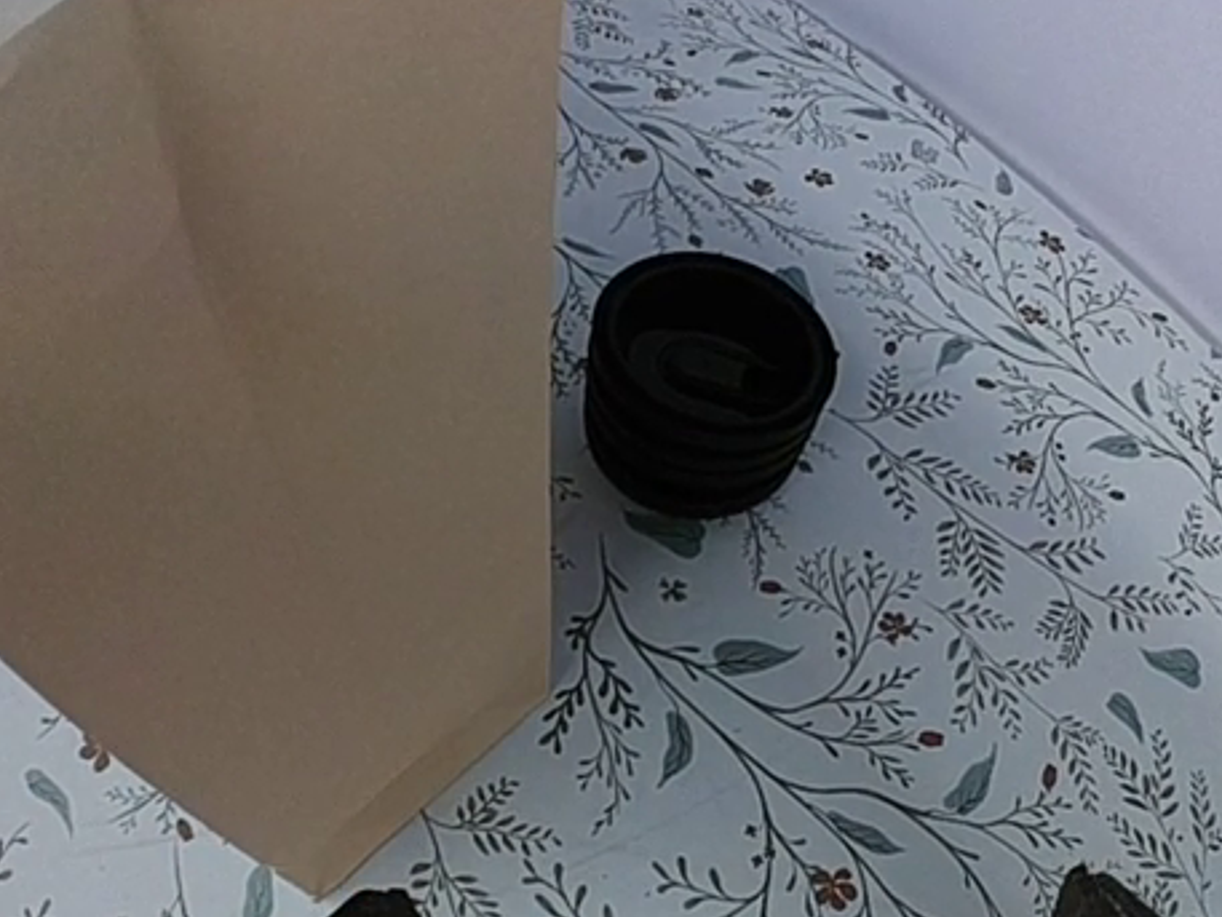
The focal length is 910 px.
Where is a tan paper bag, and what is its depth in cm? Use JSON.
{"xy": [209, 252], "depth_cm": 10.0}
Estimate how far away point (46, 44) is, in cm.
6.7
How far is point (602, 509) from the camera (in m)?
0.358
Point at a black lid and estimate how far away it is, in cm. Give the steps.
Position in the image: (707, 356)
Edges: (694, 514), (723, 256)
Apparent span = sqrt((723 - 694)**2 + (514 - 256)**2) = 260 px
Real span ~ 10.0 cm
Distance = focal length * real span / apparent span = 910 * 10.0 / 260 = 35.0 cm
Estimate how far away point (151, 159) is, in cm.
8.5
